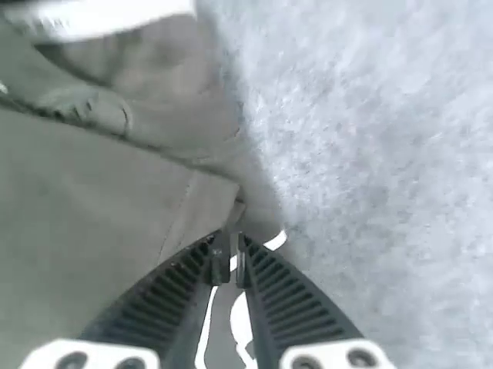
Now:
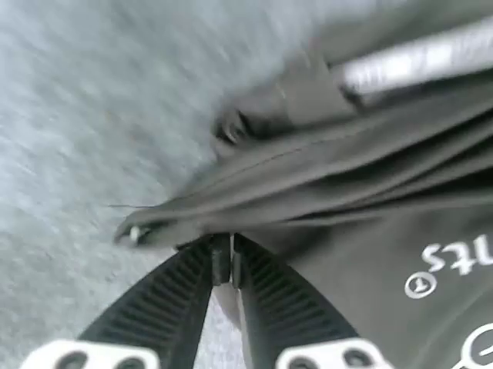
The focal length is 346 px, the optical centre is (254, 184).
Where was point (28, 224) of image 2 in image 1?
out of view
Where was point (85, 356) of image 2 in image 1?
on the gripper
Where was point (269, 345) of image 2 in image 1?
on the gripper
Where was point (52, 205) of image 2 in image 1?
out of view
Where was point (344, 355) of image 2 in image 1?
on the gripper
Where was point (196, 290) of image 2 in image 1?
on the gripper
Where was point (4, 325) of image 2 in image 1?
out of view
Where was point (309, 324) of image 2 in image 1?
on the gripper
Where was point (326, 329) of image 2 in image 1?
on the gripper
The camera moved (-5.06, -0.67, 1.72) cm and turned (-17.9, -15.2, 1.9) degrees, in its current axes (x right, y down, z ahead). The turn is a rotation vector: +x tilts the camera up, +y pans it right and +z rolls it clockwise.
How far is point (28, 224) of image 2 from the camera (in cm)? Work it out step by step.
Same point in image 1: out of view, so can't triangulate
Depth ≈ 15.7 cm
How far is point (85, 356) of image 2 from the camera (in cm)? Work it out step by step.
Same point in image 1: it moves with the camera, so can't triangulate
Depth ≈ 7.2 cm
